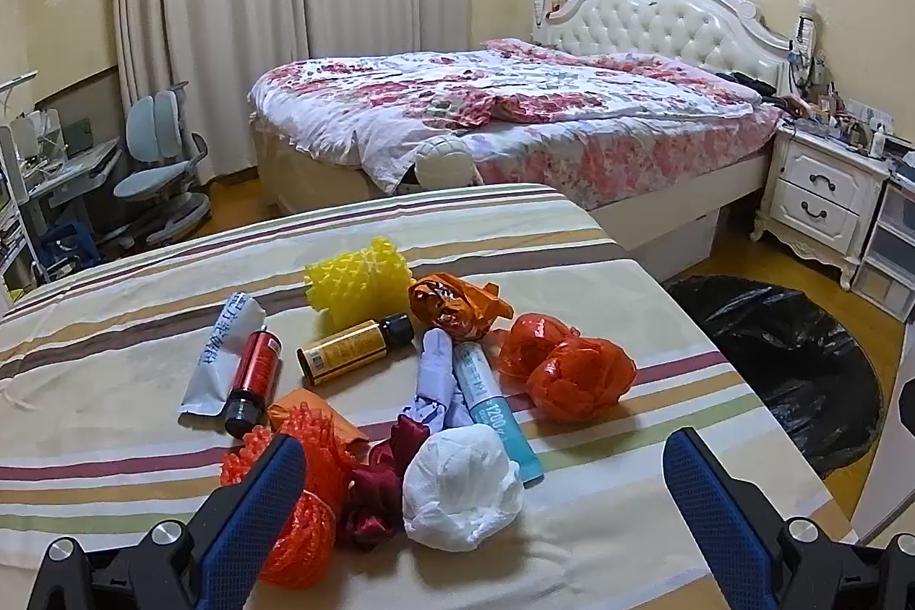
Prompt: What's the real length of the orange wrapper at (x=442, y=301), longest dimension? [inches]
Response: It's 2 in long.

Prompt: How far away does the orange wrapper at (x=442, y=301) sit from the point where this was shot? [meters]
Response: Approximately 0.25 m.

